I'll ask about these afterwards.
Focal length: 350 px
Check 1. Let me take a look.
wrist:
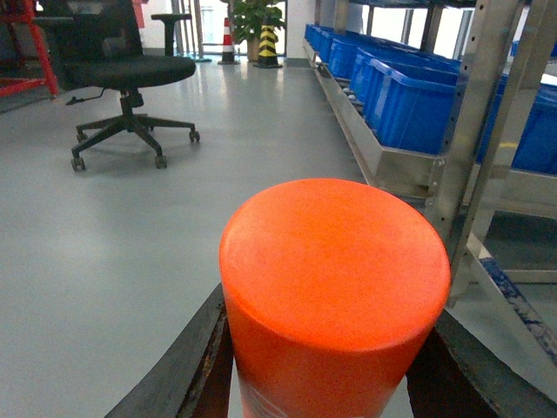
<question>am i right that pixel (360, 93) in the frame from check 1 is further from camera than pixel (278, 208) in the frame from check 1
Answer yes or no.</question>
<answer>Yes.</answer>
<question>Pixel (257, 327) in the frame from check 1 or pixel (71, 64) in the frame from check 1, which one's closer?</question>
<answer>Pixel (257, 327) in the frame from check 1.</answer>
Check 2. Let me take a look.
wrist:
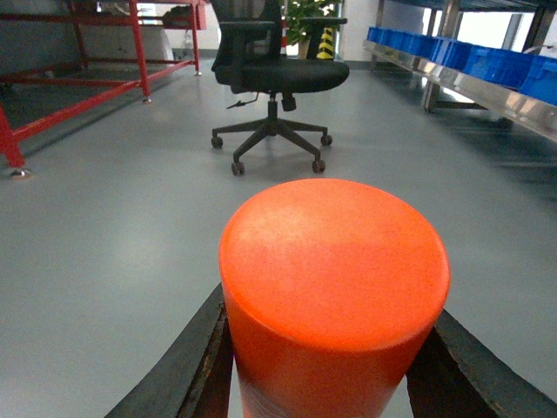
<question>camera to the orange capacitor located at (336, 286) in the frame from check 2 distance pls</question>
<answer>Approx. 6.1 centimetres.</answer>
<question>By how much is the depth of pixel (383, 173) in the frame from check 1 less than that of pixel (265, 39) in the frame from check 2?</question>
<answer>82.0 centimetres.</answer>
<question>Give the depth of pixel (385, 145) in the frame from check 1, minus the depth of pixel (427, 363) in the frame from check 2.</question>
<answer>76.3 centimetres.</answer>
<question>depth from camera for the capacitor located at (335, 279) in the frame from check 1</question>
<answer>Approx. 6.2 centimetres.</answer>
